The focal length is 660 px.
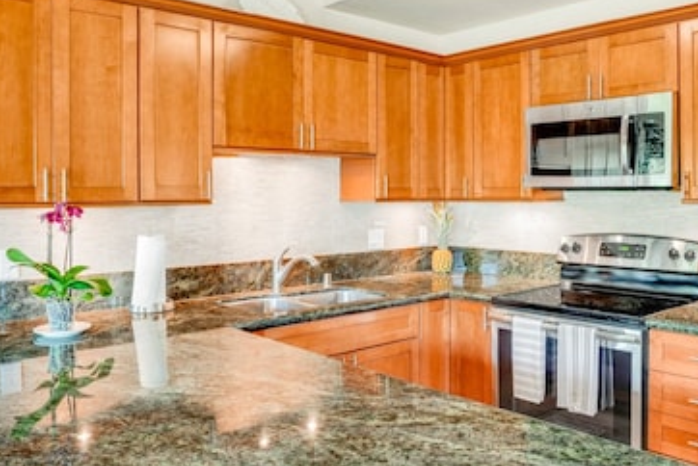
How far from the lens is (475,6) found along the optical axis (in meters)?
3.59

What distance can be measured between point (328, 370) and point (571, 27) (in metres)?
2.54

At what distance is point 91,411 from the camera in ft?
4.92

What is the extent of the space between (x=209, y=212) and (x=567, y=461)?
245 centimetres

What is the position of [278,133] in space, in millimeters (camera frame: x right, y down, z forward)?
(-320, -465, 3139)

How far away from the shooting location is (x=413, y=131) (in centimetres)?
372

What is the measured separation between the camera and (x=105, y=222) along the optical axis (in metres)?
2.98

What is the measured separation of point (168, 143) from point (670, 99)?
216 cm

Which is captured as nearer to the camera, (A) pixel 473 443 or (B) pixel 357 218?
(A) pixel 473 443

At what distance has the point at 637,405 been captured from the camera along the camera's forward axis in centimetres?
256

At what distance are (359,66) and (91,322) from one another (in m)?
1.79

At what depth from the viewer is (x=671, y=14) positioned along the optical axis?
9.17 feet

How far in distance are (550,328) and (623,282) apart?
67cm

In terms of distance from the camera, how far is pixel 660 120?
2.83 m

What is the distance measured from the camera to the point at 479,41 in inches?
160

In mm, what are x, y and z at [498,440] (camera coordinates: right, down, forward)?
(285, 393, 1241)

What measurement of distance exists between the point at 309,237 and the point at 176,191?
3.22 ft

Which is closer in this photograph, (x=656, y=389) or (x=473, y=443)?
(x=473, y=443)

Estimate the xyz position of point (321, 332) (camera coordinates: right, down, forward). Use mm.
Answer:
(-115, 433, 2926)

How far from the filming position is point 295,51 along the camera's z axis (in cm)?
319

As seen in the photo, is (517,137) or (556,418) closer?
(556,418)

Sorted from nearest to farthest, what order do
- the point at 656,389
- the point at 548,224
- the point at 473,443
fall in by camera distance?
the point at 473,443 → the point at 656,389 → the point at 548,224

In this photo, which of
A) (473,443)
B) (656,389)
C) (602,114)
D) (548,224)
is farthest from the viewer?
(548,224)
